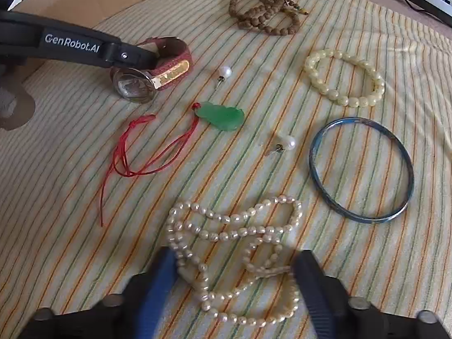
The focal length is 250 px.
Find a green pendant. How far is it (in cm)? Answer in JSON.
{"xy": [222, 117], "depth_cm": 14.7}
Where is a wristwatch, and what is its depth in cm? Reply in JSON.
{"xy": [135, 85], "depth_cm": 15.2}
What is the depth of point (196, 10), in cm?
21.0
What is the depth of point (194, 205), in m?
0.127
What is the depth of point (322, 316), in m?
0.076
